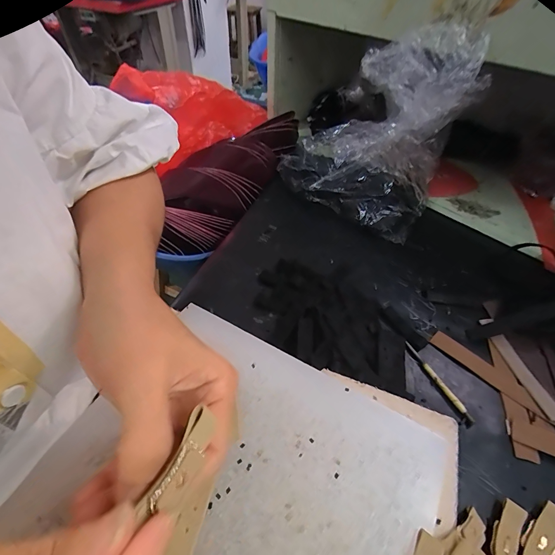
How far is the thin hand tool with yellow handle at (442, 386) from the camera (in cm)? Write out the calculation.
Endpoints: (406, 341), (472, 425)
Real span ≈ 10.9 cm
Apparent span = √((472 − 406)² + (425 − 341)²) = 107 px
Focal length ≈ 320 px
Distance from the camera = focal length × real span ÷ apparent span = 320 × 10.9 ÷ 107 = 32.6 cm
